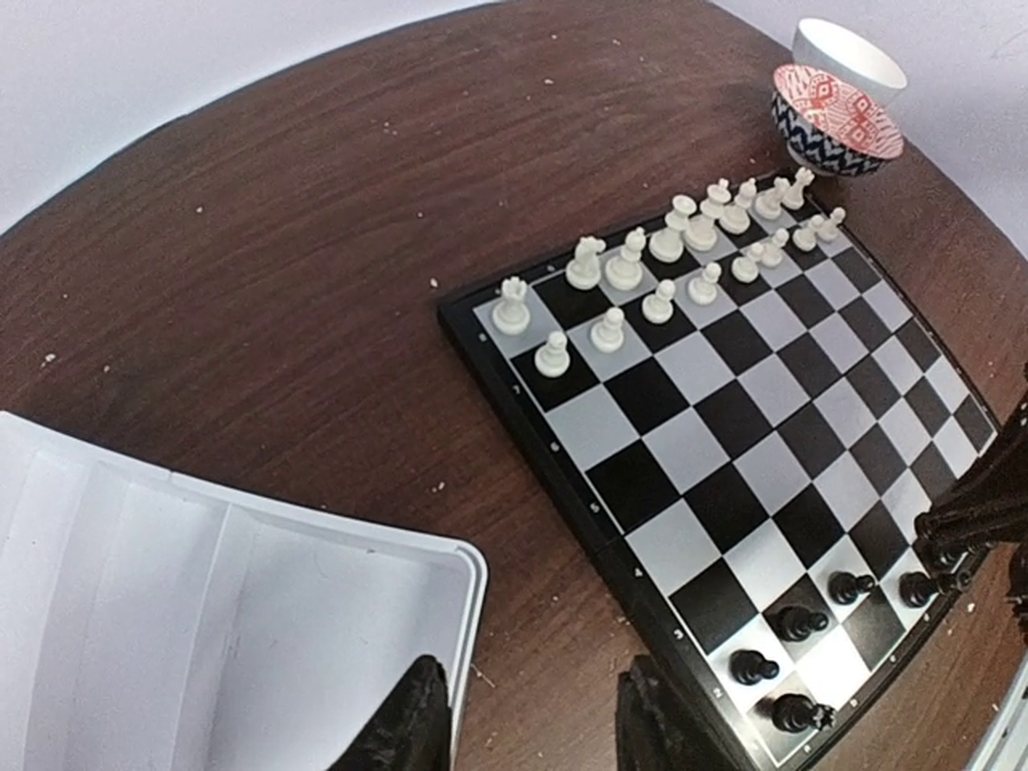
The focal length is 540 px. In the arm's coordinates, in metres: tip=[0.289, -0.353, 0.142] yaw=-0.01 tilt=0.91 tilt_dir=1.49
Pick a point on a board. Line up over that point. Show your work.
Board: at (762, 442)
Where the gripper would land: (503, 671)
Gap right in the image ~ 0.121 m
Gap up in the image ~ 0.100 m
Image right, in the arm's axes = (cos(yaw), sin(yaw)) = (cos(-0.01), sin(-0.01)) = (1.000, -0.010)
Image up, in the arm's axes = (-sin(yaw), cos(yaw)) = (0.010, 1.000)
Move = gap right * image right + gap up * image up = 0.121 * (1.000, -0.010) + 0.100 * (0.010, 1.000) = (0.122, 0.099) m
Target = tip + move = (0.289, -0.353) + (0.122, 0.099) = (0.411, -0.254) m
Distance to move = sqrt(0.122**2 + 0.099**2) = 0.157 m
Lined up to begin with (within 0.02 m)? 0.157 >= 0.02, so no
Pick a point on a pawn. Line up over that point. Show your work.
Pawn: at (607, 336)
Where the gripper would land: (503, 671)
Gap right in the image ~ 0.045 m
Gap up in the image ~ 0.148 m
Image right, in the arm's axes = (cos(yaw), sin(yaw)) = (cos(-0.01), sin(-0.01)) = (1.000, -0.010)
Image up, in the arm's axes = (-sin(yaw), cos(yaw)) = (0.010, 1.000)
Move = gap right * image right + gap up * image up = 0.045 * (1.000, -0.010) + 0.148 * (0.010, 1.000) = (0.046, 0.148) m
Target = tip + move = (0.289, -0.353) + (0.046, 0.148) = (0.335, -0.205) m
Distance to move = sqrt(0.046**2 + 0.148**2) = 0.155 m
Lined up to begin with (within 0.02 m)? 0.155 >= 0.02, so no
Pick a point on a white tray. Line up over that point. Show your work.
White tray: at (116, 566)
Where the gripper would land: (503, 671)
Gap right in the image ~ -0.188 m
Gap up in the image ~ 0.026 m
Image right, in the arm's axes = (cos(yaw), sin(yaw)) = (cos(-0.01), sin(-0.01)) = (1.000, -0.010)
Image up, in the arm's axes = (-sin(yaw), cos(yaw)) = (0.010, 1.000)
Move = gap right * image right + gap up * image up = -0.188 * (1.000, -0.010) + 0.026 * (0.010, 1.000) = (-0.188, 0.028) m
Target = tip + move = (0.289, -0.353) + (-0.188, 0.028) = (0.101, -0.325) m
Distance to move = sqrt((-0.188)**2 + 0.028**2) = 0.190 m
Lined up to begin with (within 0.02 m)? 0.190 >= 0.02, so no
